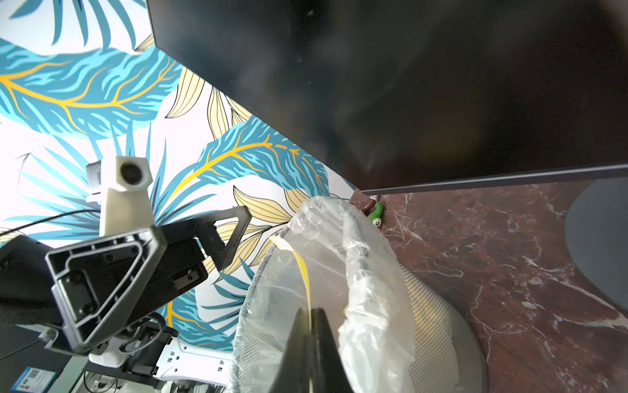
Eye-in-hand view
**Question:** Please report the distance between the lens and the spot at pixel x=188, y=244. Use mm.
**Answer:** 246 mm

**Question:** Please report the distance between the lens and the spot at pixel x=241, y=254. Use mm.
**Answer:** 706 mm

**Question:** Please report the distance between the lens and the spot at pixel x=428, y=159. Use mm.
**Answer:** 243 mm

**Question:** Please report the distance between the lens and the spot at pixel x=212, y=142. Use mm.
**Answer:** 625 mm

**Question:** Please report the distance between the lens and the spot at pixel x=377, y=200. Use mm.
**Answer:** 627 mm

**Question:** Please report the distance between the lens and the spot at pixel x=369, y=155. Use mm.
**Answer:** 284 mm

